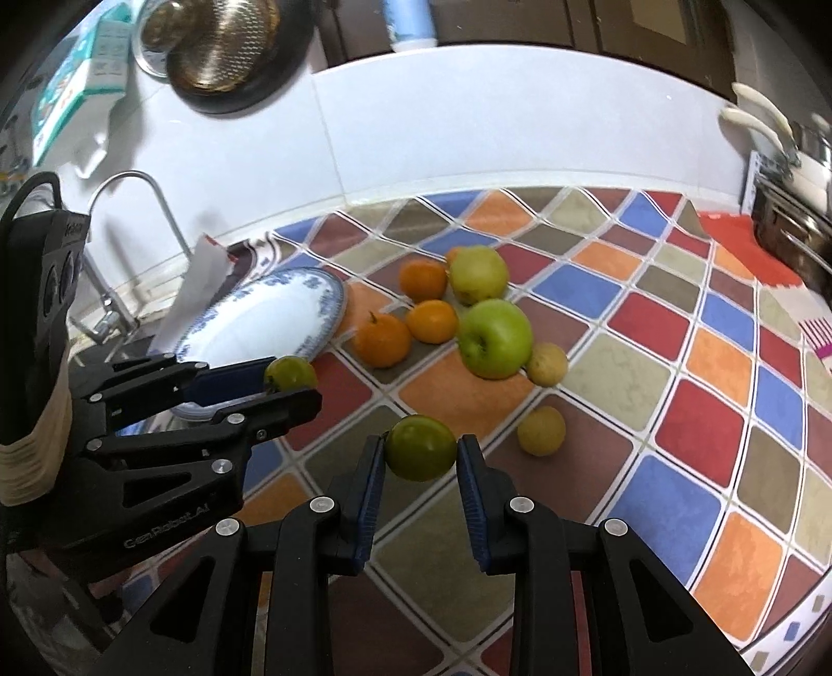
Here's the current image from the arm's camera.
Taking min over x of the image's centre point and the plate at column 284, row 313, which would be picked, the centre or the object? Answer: The object.
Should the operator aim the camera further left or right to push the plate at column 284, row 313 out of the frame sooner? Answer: Right.
